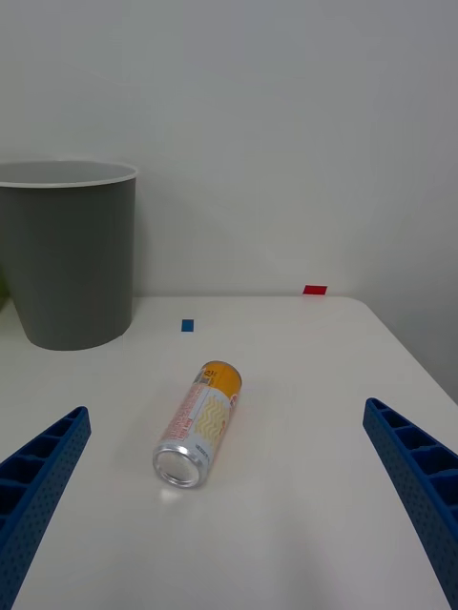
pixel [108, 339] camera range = 0.54 m
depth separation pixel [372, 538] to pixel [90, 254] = 0.15 m
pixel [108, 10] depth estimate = 0.48 m
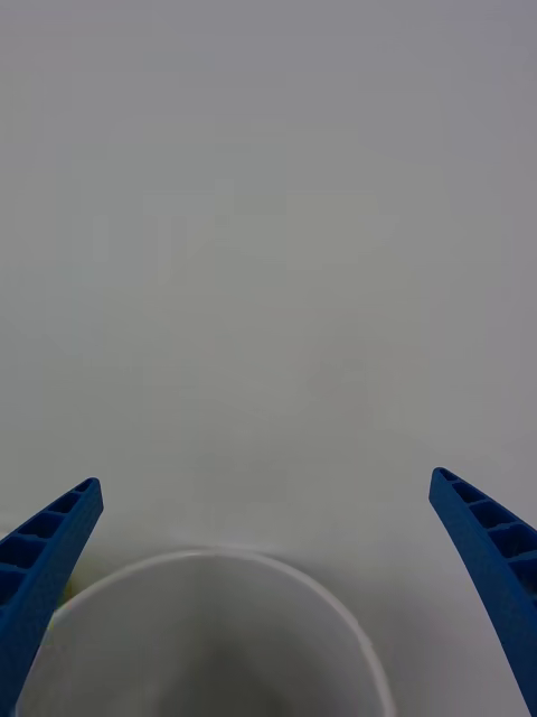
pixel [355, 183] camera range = 0.25 m
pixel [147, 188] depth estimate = 0.27 m
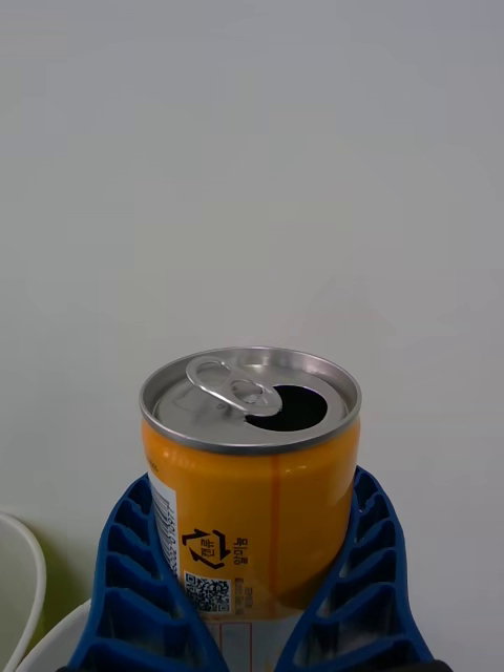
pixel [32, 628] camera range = 0.27 m
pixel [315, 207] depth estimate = 0.24 m
